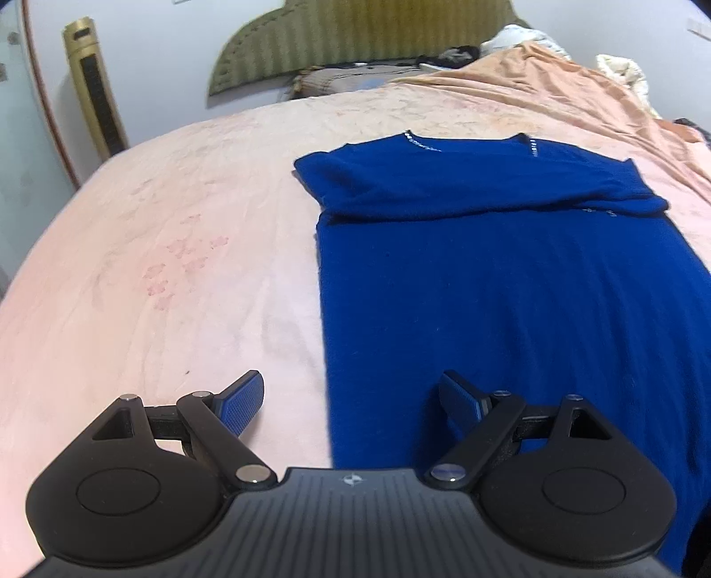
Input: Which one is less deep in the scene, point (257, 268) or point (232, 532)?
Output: Point (232, 532)
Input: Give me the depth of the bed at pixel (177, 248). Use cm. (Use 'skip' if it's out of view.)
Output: 28.5 cm
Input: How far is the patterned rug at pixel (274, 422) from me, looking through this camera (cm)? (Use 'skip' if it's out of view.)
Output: skip
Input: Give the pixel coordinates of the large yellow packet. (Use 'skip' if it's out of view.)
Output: skip
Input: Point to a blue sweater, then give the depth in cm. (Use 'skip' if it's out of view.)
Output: (510, 289), 20.9 cm
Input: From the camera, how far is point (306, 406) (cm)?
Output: 16.9 cm
